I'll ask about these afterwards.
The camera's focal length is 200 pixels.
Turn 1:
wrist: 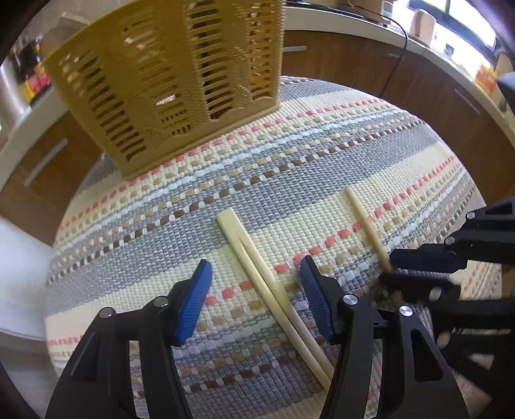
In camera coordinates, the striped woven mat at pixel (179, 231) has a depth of 13.7 cm.
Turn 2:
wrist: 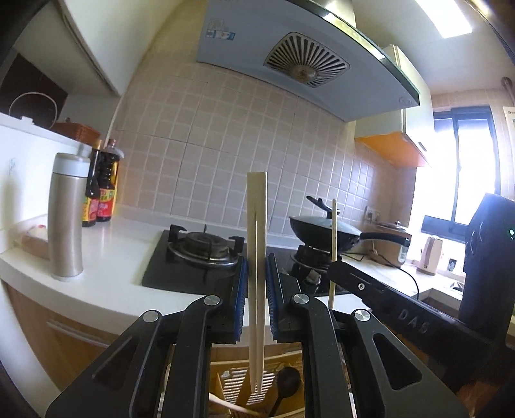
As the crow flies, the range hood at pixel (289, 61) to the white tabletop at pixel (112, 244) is 87.7 cm.
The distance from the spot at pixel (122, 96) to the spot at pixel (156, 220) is 56.6 cm.
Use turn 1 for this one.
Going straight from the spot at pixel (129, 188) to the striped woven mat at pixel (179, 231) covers 7.6 cm.
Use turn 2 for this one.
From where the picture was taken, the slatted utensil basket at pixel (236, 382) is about 15.4 cm away.
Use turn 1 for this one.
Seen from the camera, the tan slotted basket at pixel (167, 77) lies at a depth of 10.3 cm.
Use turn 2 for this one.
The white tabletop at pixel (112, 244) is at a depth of 40.2 cm.
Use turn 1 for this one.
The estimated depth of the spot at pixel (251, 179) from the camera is 15.3 cm.
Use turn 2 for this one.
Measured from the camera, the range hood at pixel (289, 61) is 61.7 cm away.
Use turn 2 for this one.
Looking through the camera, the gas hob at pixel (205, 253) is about 50.3 cm away.
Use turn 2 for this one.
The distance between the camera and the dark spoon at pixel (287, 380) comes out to 15.6 cm.
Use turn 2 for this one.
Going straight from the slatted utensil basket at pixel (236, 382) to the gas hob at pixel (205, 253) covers 37.5 cm.
